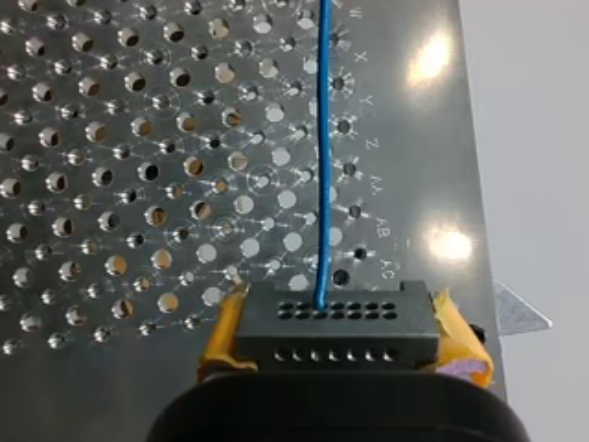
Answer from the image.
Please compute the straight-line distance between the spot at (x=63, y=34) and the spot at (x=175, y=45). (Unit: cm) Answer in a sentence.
The actual distance between the spot at (x=63, y=34) and the spot at (x=175, y=45) is close to 4.9 centimeters.
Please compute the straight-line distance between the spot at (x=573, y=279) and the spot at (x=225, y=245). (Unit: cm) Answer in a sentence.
The actual distance between the spot at (x=573, y=279) and the spot at (x=225, y=245) is close to 17.9 centimeters.
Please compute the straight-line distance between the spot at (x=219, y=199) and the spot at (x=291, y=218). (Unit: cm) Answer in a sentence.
The actual distance between the spot at (x=219, y=199) and the spot at (x=291, y=218) is close to 3.4 centimeters.
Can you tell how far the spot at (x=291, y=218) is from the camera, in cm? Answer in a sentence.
Measured from the camera, the spot at (x=291, y=218) is 25.7 centimeters away.
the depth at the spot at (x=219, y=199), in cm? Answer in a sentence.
Measured from the camera, the spot at (x=219, y=199) is 25.6 centimeters away.
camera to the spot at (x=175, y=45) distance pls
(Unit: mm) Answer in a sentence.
The spot at (x=175, y=45) sits 256 millimeters from the camera.
